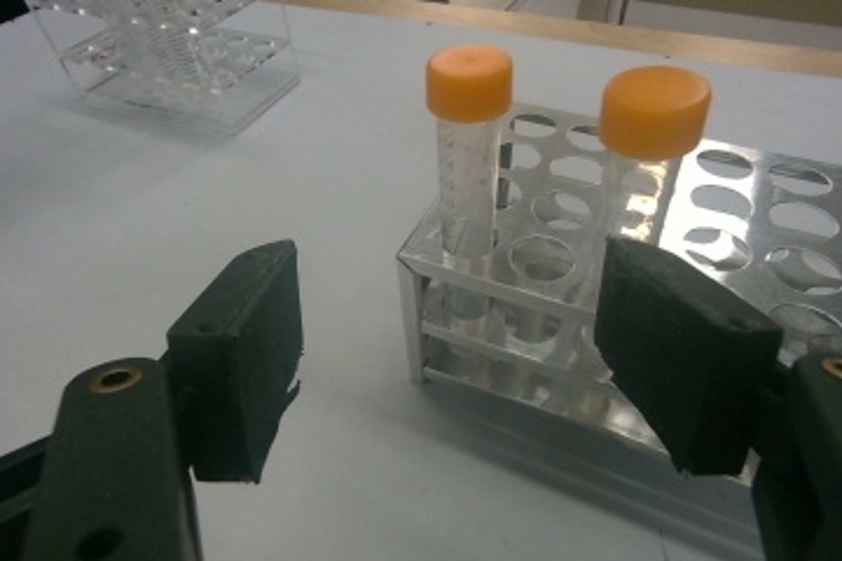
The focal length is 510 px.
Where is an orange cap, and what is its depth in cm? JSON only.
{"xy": [656, 97], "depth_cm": 10.1}
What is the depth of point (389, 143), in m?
0.328
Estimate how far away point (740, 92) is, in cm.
35.0
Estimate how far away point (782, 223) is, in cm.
16.1
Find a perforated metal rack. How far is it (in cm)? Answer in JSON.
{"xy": [787, 225], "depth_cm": 16.1}
